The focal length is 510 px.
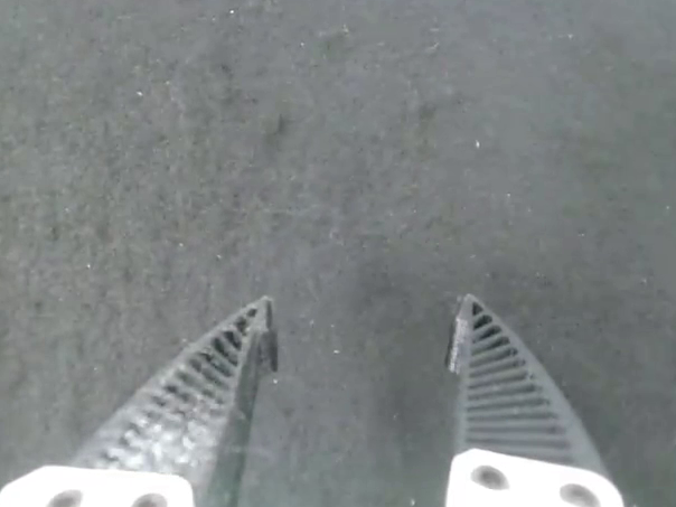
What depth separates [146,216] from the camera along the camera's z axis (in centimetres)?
17.6

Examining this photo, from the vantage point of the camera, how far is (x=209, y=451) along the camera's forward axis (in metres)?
0.084

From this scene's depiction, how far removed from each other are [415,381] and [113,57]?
0.165 meters

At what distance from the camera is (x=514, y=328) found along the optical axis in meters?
0.155

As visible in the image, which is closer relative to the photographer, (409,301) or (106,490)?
(106,490)

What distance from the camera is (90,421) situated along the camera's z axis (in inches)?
6.27

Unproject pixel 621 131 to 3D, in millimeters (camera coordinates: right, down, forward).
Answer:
(94, -40, 171)

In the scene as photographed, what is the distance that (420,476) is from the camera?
147 mm

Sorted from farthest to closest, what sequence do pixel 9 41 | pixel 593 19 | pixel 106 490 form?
pixel 9 41 > pixel 593 19 > pixel 106 490

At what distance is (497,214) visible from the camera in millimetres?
166

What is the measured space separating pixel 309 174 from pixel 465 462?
0.384ft

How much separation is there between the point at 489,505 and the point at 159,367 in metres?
0.118

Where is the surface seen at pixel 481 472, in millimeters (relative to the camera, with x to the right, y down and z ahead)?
(22, 33, 78)

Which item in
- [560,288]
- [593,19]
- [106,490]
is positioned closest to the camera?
[106,490]

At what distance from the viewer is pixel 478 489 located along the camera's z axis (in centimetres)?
7.4

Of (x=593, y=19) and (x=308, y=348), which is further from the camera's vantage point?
(x=593, y=19)

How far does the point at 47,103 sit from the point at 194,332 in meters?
0.110

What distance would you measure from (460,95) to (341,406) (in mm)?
112

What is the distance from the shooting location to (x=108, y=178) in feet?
0.596

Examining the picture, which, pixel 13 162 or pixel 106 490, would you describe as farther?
pixel 13 162

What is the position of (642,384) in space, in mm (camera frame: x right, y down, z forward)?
(87, 38, 149)

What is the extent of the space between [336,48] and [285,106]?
0.096ft

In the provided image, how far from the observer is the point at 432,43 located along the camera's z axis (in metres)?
0.184
